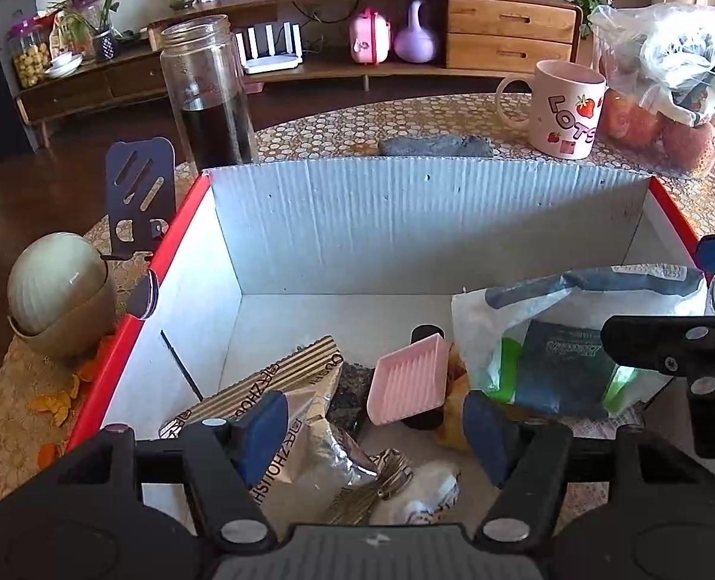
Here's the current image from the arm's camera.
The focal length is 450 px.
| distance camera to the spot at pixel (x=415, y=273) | 30 centimeters |
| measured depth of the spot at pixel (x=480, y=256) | 28 centimeters |
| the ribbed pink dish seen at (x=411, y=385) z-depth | 22 centimeters |
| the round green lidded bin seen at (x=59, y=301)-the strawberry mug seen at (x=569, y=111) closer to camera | The round green lidded bin |
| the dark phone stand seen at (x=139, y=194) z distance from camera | 27 centimeters |
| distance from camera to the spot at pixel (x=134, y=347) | 17 centimeters |
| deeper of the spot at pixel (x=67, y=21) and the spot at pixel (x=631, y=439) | The spot at pixel (x=67, y=21) |
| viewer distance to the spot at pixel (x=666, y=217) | 21 centimeters |
